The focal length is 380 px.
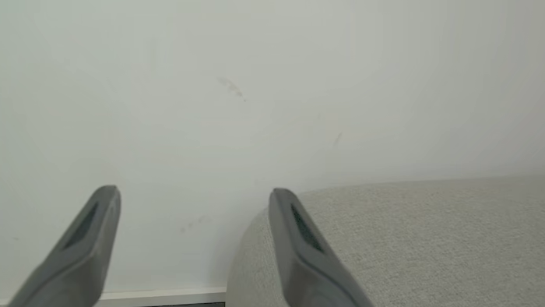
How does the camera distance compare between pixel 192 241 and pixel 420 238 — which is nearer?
pixel 420 238

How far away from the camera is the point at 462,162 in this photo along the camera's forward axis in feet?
2.184

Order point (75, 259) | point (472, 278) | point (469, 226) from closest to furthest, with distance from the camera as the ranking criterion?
1. point (75, 259)
2. point (472, 278)
3. point (469, 226)

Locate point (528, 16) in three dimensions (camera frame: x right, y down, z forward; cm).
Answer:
(34.4, -18.5, 58.4)

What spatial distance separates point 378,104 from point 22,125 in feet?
1.677

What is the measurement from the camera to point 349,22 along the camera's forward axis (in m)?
0.534

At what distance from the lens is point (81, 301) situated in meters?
0.074

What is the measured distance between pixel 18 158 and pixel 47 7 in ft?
0.718

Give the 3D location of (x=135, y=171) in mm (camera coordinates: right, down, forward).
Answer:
(-207, 25, 546)

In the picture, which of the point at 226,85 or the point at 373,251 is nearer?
the point at 373,251

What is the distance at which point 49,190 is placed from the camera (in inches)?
20.72

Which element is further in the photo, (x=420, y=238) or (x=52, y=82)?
(x=52, y=82)

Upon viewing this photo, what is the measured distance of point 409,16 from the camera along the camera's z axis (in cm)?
54.9

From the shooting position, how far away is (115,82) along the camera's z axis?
19.30 inches

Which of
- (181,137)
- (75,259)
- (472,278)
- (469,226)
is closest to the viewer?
(75,259)

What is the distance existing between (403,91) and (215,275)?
1.388 feet

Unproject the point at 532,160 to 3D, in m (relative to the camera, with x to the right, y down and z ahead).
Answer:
(0.420, 0.013, 0.694)

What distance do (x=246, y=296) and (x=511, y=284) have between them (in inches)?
8.57

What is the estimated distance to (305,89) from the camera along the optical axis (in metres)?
0.557

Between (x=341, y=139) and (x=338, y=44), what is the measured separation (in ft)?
0.455

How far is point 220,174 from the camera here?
0.581m

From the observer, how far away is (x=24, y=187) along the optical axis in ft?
1.689

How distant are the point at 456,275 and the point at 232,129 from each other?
1.114 feet
